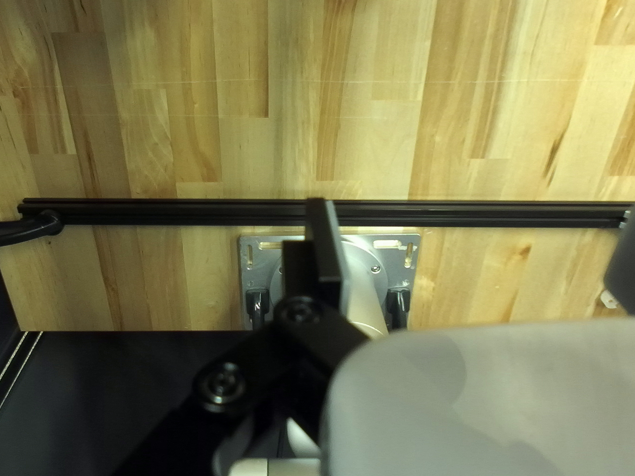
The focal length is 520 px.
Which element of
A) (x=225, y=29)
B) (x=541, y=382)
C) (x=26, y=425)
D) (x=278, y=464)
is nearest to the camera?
(x=541, y=382)

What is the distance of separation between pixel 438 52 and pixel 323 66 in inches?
3.85

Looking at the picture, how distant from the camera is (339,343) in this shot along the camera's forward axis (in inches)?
3.73

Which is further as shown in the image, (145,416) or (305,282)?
(145,416)

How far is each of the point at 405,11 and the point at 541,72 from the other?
13.4cm

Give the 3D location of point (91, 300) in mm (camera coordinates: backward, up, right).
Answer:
(-555, -70, -257)

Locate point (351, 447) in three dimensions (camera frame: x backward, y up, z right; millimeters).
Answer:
(-65, -26, 4)

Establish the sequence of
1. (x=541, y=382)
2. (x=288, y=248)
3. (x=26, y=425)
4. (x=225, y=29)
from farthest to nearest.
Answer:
(x=26, y=425), (x=225, y=29), (x=288, y=248), (x=541, y=382)

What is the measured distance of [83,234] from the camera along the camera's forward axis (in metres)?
0.509

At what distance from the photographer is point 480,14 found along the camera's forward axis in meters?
0.433

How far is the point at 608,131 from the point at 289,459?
0.412 m

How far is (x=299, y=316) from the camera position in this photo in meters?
0.102

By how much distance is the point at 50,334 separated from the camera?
2.843 ft

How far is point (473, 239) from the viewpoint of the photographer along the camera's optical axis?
0.553 m

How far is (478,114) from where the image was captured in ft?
1.573

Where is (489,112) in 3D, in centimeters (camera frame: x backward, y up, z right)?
(-47.9, 11.4, 15.4)

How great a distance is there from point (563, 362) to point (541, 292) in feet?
1.858

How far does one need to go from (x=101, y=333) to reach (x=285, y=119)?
62.1 cm

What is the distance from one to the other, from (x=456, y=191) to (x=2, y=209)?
1.499 feet

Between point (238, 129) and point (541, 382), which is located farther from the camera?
point (238, 129)

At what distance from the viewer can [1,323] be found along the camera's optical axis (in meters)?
0.758

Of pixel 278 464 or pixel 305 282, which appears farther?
pixel 278 464

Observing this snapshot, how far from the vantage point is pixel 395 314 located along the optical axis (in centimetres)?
57.7
